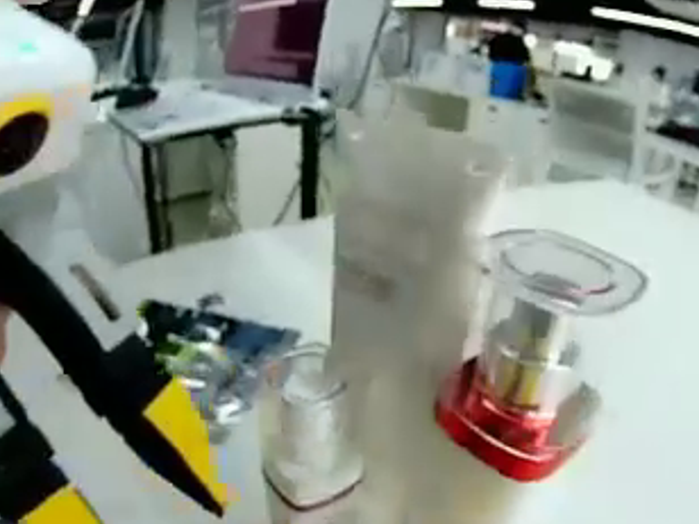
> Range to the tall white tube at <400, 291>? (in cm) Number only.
13.1
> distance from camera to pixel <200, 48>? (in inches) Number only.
172.6
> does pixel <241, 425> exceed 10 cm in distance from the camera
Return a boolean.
true
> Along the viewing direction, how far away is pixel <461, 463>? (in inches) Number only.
4.4
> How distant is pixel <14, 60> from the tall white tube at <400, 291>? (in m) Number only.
0.122
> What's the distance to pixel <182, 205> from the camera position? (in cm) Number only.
246.8
